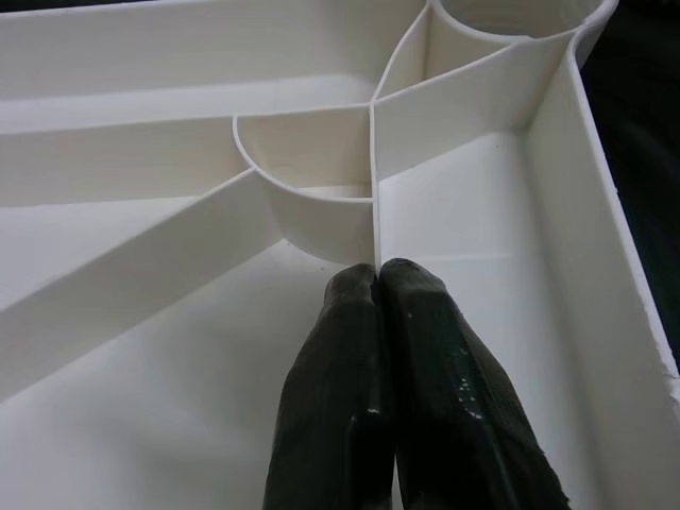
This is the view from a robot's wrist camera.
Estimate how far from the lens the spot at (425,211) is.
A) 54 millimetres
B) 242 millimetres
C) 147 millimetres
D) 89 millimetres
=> C
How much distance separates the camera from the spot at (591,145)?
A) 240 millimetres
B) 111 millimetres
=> B
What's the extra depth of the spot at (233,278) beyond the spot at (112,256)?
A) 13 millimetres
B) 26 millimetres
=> B
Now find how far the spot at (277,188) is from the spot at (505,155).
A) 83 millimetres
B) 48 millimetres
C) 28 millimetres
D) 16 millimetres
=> A
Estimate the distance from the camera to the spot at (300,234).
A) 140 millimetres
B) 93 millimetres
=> A
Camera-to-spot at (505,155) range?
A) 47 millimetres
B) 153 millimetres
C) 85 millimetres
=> B
